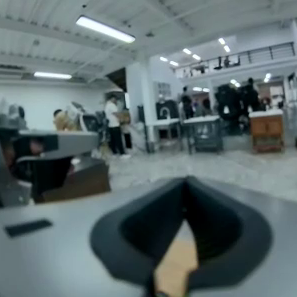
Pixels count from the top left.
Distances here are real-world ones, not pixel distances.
Euclidean distance the spot at pixel [207, 30] to the spot at pixel [103, 7]:
2.2 m
true distance the spot at pixel [255, 12] to the spot at pixel [183, 160]:
3.5 m
the spot at pixel [183, 160] z distance from camera:
3.1 m
camera-nearest of the spot at pixel [192, 41] and the spot at pixel [103, 7]:
the spot at pixel [103, 7]
sensor-to-spot at pixel [207, 30] distance:
2.4 m
estimated 3D distance, the spot at pixel [192, 41] to the spot at pixel [156, 144]:
2.9 m
distance from camera to the spot at pixel [195, 160]:
3.0 m
camera range to the spot at pixel [255, 12]:
1.6 m
